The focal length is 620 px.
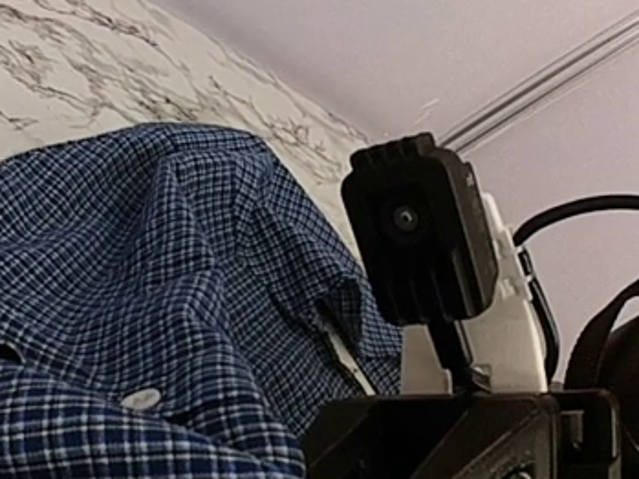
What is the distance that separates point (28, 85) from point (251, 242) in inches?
7.11

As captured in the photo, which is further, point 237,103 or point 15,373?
point 237,103

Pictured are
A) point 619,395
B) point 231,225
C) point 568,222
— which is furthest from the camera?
point 568,222

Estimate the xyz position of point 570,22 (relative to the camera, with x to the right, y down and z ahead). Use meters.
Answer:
(0.345, -0.306, 0.778)

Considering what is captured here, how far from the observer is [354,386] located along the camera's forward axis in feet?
1.381

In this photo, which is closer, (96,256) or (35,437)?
(35,437)

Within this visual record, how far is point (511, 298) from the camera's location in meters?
0.188

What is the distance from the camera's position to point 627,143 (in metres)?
0.793

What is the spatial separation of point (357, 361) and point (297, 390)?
9.9 centimetres

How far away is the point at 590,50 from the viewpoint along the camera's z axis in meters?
0.826

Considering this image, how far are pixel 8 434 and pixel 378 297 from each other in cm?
11.5

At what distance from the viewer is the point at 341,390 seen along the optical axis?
16.08 inches

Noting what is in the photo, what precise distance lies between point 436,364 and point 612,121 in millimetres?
755

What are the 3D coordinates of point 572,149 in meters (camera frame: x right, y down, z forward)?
(0.364, -0.136, 0.839)

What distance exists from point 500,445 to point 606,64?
85.3cm

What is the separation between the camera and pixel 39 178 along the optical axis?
0.900 feet

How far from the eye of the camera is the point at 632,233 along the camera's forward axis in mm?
763

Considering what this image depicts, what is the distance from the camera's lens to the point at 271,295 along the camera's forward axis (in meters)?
0.406

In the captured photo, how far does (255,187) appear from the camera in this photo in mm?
409

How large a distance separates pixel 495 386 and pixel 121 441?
121mm

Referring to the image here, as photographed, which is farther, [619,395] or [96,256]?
[96,256]

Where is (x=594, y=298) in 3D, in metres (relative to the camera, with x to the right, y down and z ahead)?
(0.368, 0.074, 0.770)

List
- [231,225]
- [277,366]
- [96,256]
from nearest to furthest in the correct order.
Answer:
[96,256], [277,366], [231,225]
